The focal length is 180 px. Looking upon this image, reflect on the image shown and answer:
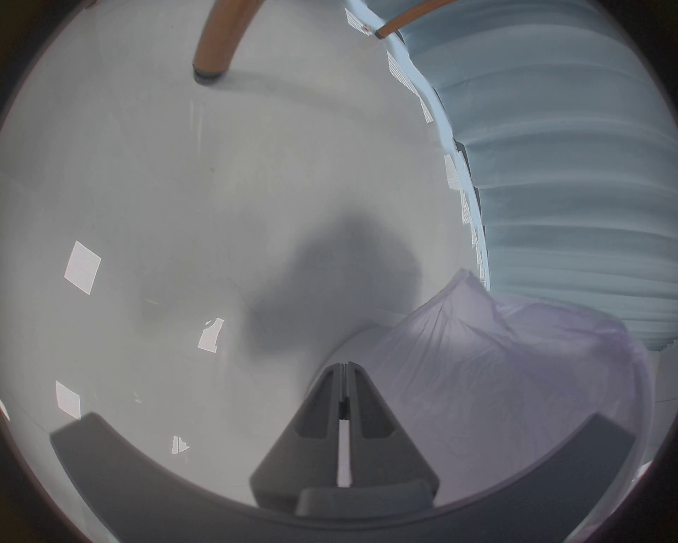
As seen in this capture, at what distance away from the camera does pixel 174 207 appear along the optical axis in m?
0.079

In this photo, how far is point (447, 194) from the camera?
377 millimetres

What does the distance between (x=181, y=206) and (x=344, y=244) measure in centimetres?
13.1

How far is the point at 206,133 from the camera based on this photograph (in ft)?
0.272

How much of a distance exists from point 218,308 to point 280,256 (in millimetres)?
55

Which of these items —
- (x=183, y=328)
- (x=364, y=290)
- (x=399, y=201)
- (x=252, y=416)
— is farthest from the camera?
(x=399, y=201)

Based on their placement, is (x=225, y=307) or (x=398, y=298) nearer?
(x=225, y=307)

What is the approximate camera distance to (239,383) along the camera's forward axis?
11.1cm

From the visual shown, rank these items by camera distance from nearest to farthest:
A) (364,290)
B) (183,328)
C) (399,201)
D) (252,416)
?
(183,328) → (252,416) → (364,290) → (399,201)

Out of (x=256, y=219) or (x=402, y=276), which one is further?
(x=402, y=276)

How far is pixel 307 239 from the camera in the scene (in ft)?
0.470

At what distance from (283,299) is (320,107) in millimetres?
177

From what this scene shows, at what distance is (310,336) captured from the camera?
0.494 ft

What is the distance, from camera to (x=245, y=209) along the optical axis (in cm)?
10.8

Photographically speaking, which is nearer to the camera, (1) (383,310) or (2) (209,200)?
(2) (209,200)

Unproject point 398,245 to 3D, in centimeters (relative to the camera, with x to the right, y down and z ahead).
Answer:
(7.9, -3.6, 23.5)

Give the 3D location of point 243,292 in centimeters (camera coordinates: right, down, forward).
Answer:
(-6.3, 1.3, 11.3)

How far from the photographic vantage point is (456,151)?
444 millimetres

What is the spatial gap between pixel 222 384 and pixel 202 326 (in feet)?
0.151

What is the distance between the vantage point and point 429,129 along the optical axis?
31.7 centimetres

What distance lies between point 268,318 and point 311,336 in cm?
4.4

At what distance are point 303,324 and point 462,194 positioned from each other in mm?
600

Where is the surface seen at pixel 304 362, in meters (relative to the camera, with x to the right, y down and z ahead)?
(-0.029, 0.079, 0.148)
